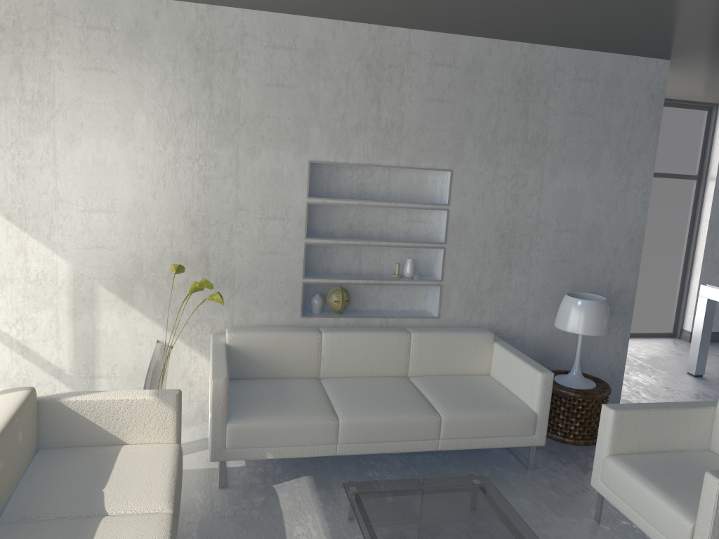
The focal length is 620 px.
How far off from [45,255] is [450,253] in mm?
2452

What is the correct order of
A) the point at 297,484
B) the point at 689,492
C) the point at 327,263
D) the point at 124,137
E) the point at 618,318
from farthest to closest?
the point at 618,318 > the point at 327,263 > the point at 124,137 > the point at 297,484 > the point at 689,492

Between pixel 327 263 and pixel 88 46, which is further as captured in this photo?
pixel 327 263

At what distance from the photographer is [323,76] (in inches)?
146

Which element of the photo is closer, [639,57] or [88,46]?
[88,46]

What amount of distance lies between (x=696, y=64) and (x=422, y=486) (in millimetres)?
3474

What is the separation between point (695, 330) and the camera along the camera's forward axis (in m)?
5.50

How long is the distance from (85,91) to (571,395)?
3390mm

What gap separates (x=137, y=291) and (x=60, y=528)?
5.74 feet

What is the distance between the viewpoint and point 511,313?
430 cm

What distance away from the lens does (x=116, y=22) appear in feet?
11.2

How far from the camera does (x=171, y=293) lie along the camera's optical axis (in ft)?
12.3

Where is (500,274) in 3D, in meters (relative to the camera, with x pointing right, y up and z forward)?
(0.95, -0.03, 4.22)

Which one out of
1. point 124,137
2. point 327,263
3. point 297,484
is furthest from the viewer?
point 327,263

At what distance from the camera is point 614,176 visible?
4284 mm

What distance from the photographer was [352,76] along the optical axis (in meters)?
3.75

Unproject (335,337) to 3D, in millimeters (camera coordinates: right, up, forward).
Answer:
(-143, -416, 3786)

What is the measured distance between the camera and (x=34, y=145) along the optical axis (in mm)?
3428

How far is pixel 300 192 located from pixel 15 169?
1.59 m

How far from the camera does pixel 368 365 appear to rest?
386 centimetres

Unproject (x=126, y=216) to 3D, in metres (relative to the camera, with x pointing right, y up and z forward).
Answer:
(-1.35, 0.31, 3.61)

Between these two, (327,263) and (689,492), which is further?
(327,263)

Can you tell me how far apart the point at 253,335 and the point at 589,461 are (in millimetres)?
2158
